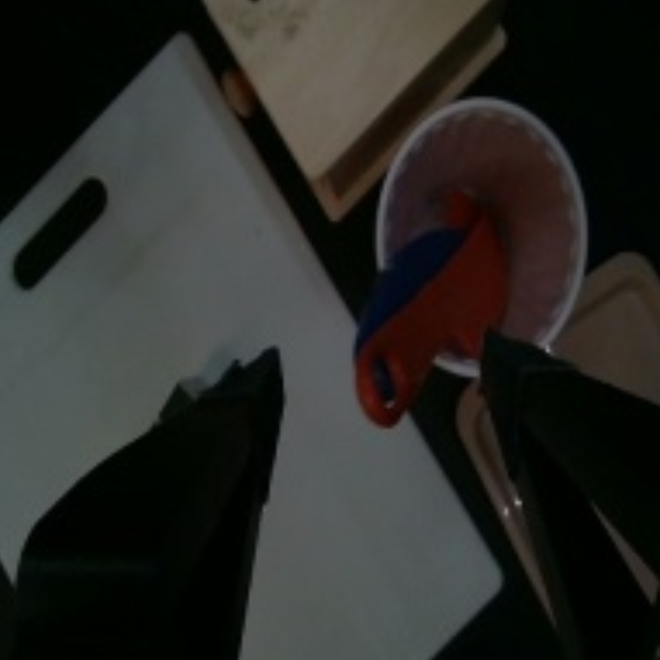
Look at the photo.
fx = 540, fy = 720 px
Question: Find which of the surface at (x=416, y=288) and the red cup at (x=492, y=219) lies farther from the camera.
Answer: the red cup at (x=492, y=219)

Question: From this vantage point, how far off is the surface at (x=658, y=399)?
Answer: about 32.8 cm

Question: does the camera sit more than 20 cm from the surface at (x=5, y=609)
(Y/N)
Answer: Y

